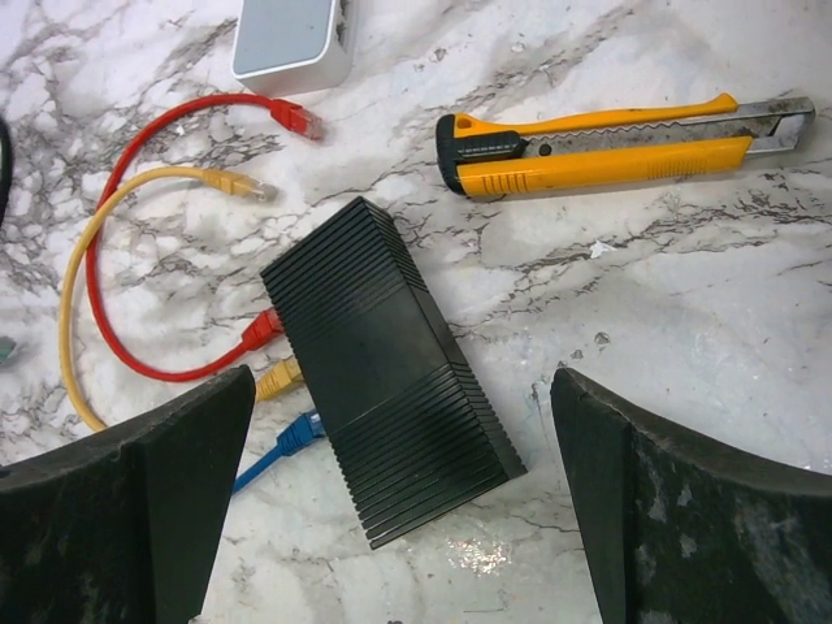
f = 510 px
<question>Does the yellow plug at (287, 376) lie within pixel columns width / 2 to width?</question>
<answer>no</answer>
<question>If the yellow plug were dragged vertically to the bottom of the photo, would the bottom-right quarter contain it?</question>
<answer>no</answer>
